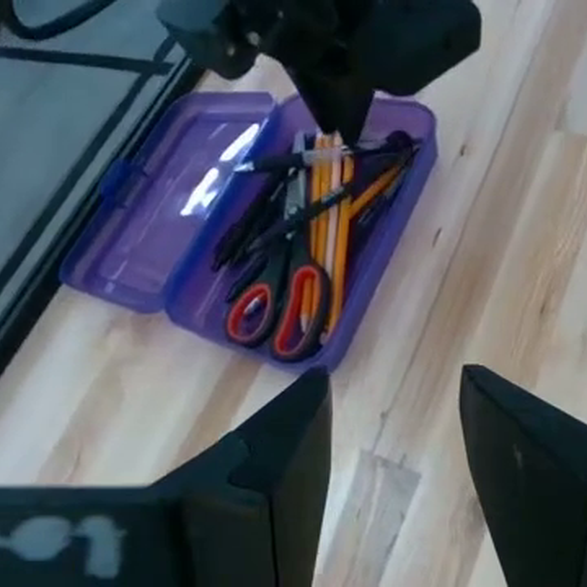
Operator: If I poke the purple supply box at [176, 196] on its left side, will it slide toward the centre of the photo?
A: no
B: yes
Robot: B: yes
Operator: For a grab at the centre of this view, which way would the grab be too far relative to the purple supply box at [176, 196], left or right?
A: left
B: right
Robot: B: right
